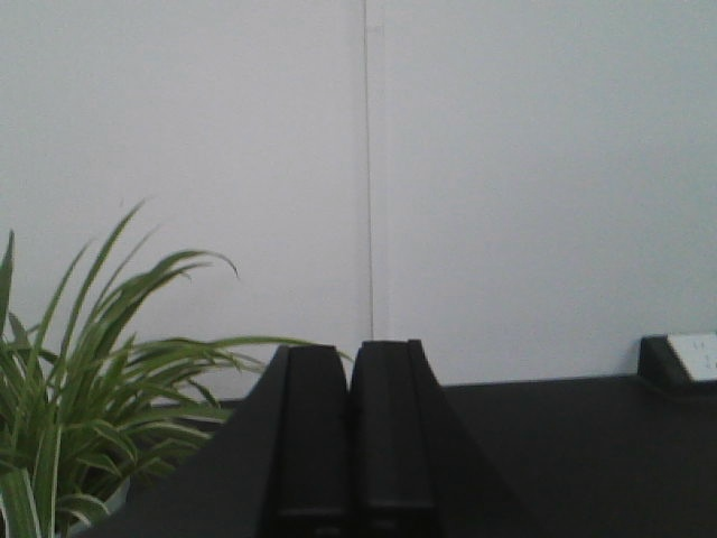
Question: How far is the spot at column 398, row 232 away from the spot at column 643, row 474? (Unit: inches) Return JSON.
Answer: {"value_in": 17}

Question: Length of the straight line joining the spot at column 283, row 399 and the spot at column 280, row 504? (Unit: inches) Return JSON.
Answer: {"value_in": 1}

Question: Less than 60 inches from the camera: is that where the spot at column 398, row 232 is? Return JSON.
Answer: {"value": true}

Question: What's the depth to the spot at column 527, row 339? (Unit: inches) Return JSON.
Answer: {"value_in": 35}

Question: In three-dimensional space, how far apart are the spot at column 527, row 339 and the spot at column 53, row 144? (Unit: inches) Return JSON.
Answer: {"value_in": 30}

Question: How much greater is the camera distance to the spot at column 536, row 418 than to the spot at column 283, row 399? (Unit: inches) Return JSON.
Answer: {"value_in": 28}

